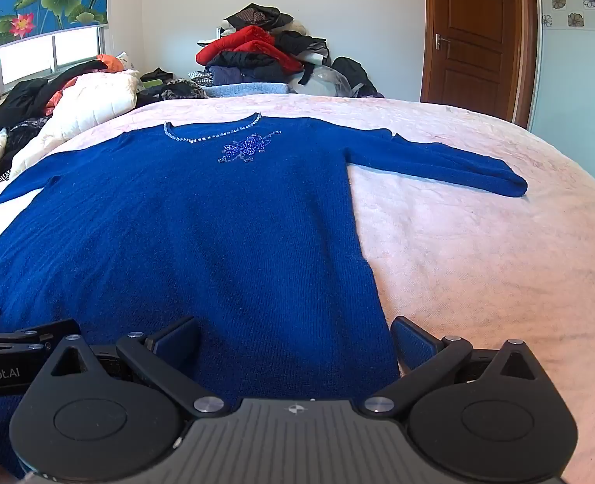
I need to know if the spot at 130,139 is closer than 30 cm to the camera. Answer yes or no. No
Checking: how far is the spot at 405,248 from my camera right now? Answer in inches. 7.6 in
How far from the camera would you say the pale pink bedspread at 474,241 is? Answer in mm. 199 mm
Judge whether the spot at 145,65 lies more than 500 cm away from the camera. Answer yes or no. No
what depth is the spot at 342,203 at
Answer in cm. 23.4 cm
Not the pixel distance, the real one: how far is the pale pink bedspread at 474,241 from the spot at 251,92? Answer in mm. 976 mm
